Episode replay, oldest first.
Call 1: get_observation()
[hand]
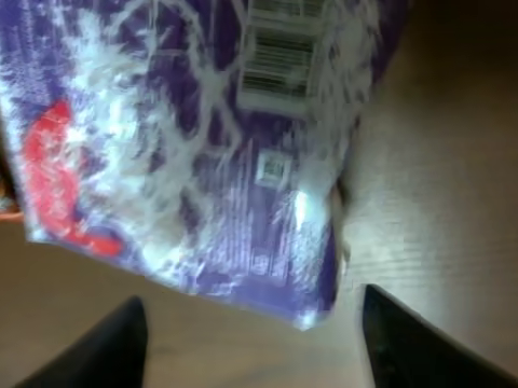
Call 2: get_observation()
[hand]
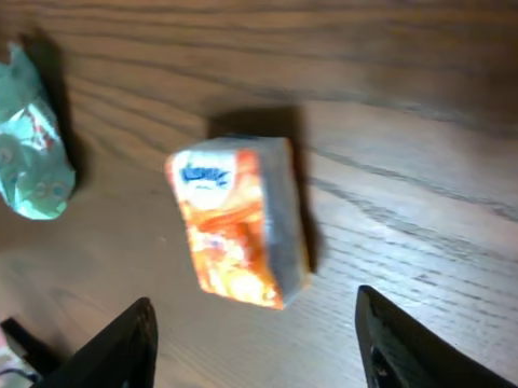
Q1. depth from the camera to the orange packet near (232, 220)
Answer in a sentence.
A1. From the lens, the orange packet near (232, 220) is about 143 millimeters away.

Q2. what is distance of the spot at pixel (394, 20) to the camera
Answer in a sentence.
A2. The range from the camera to the spot at pixel (394, 20) is 111 millimeters.

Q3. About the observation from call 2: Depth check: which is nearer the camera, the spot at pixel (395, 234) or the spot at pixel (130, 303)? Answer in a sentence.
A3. Comparing how far the spot at pixel (395, 234) and the spot at pixel (130, 303) are from the camera, the nearer is the spot at pixel (395, 234).

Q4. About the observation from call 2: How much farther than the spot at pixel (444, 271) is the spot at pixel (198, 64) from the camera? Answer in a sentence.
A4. The distance from the camera to the spot at pixel (198, 64) exceeds that to the spot at pixel (444, 271) by 25 millimeters.

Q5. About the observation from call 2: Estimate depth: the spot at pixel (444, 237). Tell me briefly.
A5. The spot at pixel (444, 237) sits 130 millimeters from the camera.

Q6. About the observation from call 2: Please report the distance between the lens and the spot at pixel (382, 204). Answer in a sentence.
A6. The spot at pixel (382, 204) has a depth from the camera of 138 millimeters.

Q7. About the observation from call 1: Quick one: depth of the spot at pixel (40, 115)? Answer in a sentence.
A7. The spot at pixel (40, 115) is at a depth of 107 millimeters.

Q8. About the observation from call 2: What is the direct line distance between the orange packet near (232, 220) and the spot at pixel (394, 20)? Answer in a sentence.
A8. In the real scene, the orange packet near (232, 220) and the spot at pixel (394, 20) are separated by 91 millimeters, point to point.

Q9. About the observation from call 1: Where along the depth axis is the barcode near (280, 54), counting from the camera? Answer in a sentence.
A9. The barcode near (280, 54) has a depth from the camera of 88 millimeters.

